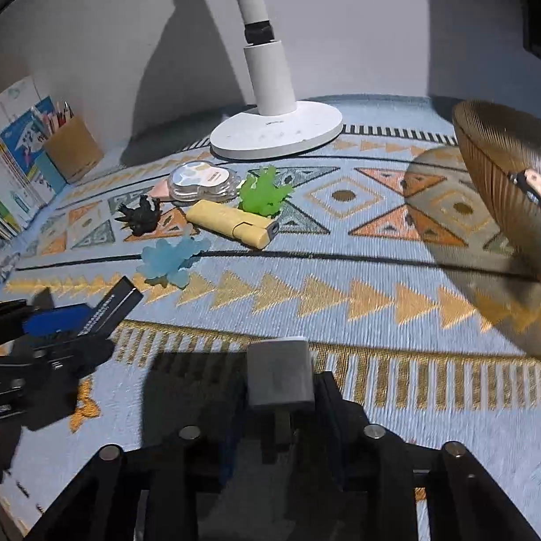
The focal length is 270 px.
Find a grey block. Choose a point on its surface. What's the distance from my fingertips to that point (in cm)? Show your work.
Where the fingertips would meet: pixel (280, 385), depth ≈ 12.9 cm
Grey block: pixel (280, 373), depth ≈ 10.5 cm
Forward = object depth - fingertip depth = 10.5 - 12.9 = -2.4 cm
Right of the fingertips ≈ 0.0 cm
Down from the fingertips ≈ -1.2 cm
Straight-line distance = √(forward² + right² + down²) = √((-2.4)² + 0.0² + (-1.2)²) = 2.7 cm
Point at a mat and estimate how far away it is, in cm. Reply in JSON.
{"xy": [363, 262], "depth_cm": 15.9}
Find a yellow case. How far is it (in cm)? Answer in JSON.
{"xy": [230, 220], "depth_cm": 18.2}
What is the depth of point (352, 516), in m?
0.092
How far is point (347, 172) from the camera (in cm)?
21.0
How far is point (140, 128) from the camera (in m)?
0.369
